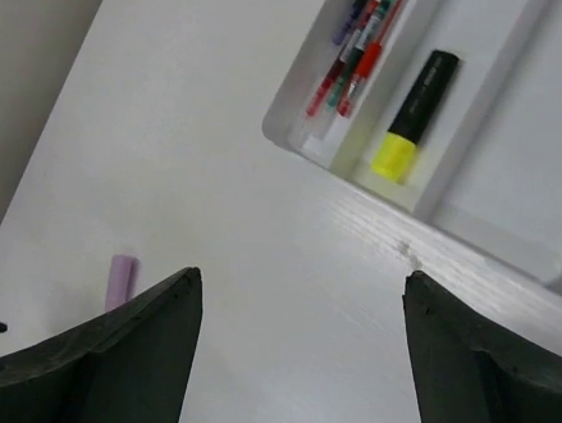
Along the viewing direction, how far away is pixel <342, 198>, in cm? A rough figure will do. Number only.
41

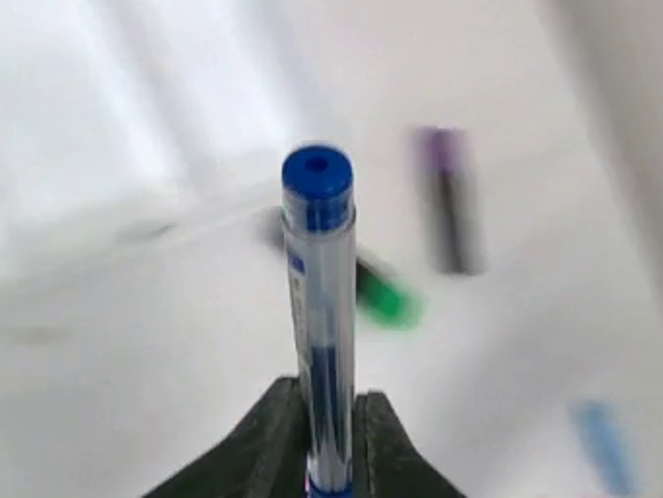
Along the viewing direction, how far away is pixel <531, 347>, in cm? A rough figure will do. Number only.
57

